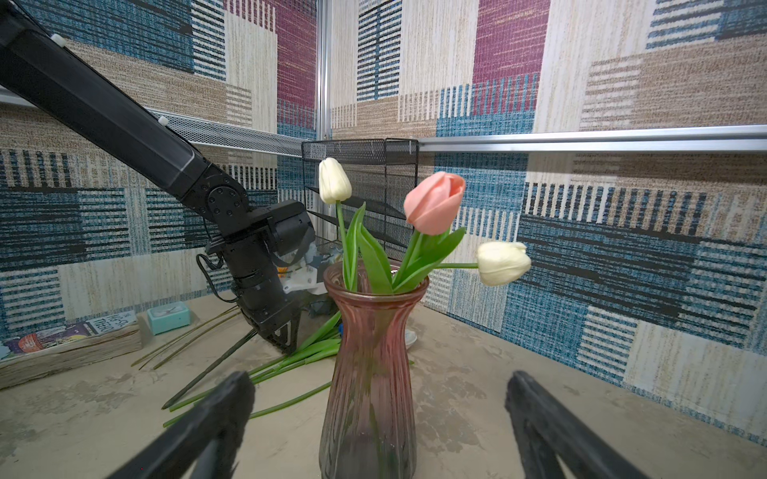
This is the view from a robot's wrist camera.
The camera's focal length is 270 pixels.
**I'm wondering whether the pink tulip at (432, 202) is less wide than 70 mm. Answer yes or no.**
Yes

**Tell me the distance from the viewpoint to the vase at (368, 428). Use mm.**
249 mm

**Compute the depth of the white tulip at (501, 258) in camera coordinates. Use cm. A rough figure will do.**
22 cm

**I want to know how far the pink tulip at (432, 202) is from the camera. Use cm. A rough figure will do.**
17 cm

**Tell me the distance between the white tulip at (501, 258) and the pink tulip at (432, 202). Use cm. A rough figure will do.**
9 cm

